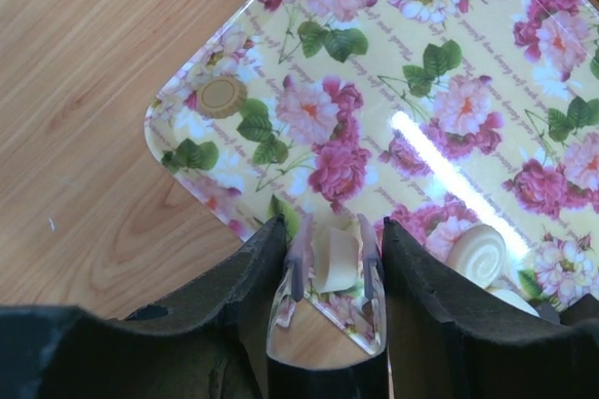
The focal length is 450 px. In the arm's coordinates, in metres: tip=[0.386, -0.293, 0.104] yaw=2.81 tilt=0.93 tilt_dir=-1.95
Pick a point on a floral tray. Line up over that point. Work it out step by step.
Floral tray: at (449, 105)
Going straight down, the gripper lands at: (322, 214)
Error right in the image ≈ 0.067 m
Error up in the image ≈ 0.059 m
Image right, in the arm's axes = (cos(yaw), sin(yaw)) = (cos(2.81), sin(2.81)) = (-0.946, 0.326)
Image up, in the arm's axes = (-sin(yaw), cos(yaw)) = (-0.326, -0.946)
Move = error right × image right + error up × image up = 0.067 × (-0.946, 0.326) + 0.059 × (-0.326, -0.946) = (-0.083, -0.034) m
New position = tip + move = (0.386, -0.293) + (-0.083, -0.034) = (0.303, -0.327) m
Length of the move = √((-0.083)² + (-0.034)²) = 0.090 m
Lined up to begin with (within 0.02 m)? 0.090 ≥ 0.02, so no
